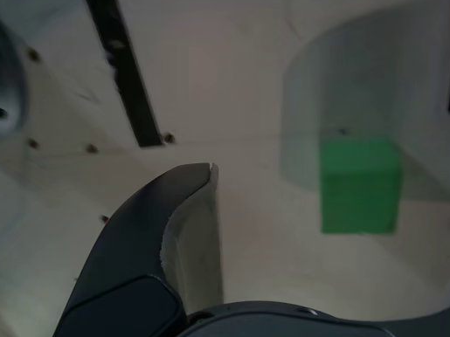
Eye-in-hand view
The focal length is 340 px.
If the thin black tape strip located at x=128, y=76 stays put and the green cube located at x=361, y=177 is nudged sideways toward it, is the green cube located at x=361, y=177 nudged right or left?
=> left
Cropping away the lower part of the picture bit by bit, which of the green cube located at x=361, y=177 or the thin black tape strip is the last to remain?
=> the thin black tape strip
As the camera sees it, on which side, right or left, is the green cube located at x=361, y=177 free to be touched without a sideways swipe also catching the thin black tape strip?
=> right
